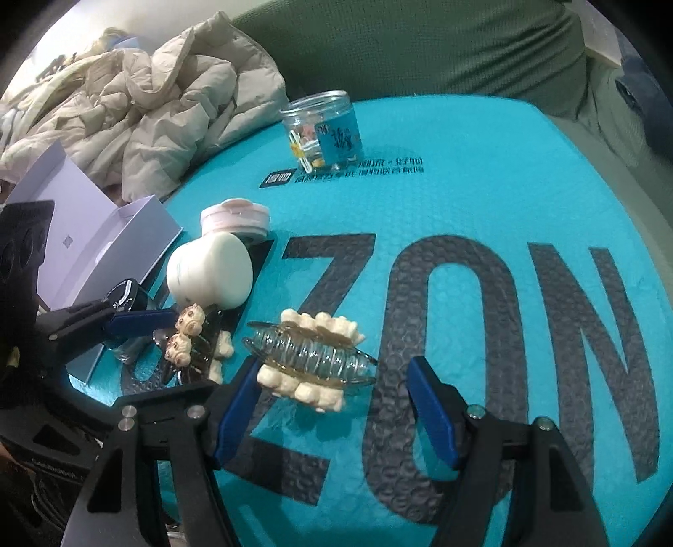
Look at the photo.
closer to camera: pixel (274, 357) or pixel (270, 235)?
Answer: pixel (274, 357)
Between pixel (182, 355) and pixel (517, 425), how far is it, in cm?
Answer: 15.6
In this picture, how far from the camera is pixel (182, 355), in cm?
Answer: 11.9
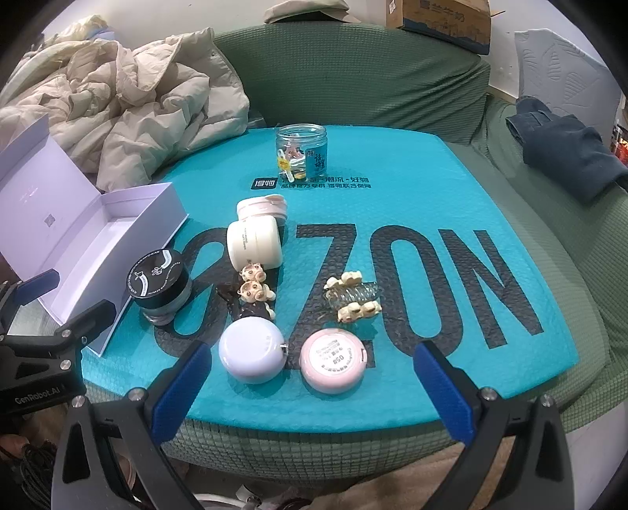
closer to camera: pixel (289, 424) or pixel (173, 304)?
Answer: pixel (289, 424)
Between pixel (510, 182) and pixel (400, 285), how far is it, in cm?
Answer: 53.7
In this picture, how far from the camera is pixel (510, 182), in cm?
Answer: 44.0
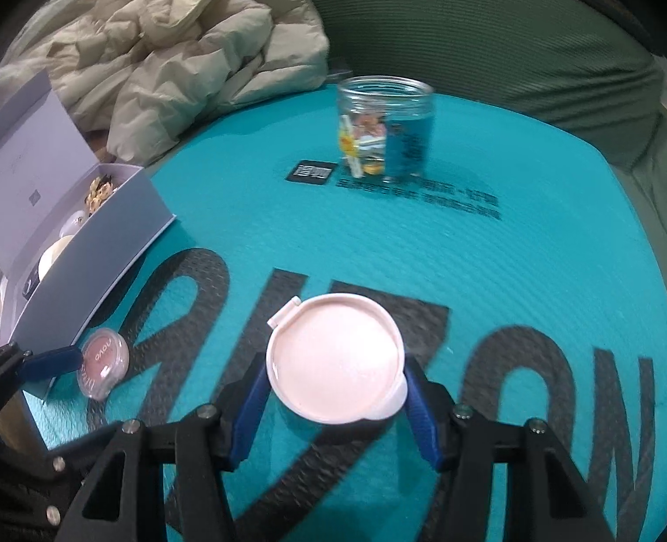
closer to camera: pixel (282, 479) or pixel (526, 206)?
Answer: pixel (282, 479)
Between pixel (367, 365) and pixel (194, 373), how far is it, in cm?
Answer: 9.9
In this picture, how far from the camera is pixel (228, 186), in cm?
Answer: 23.6
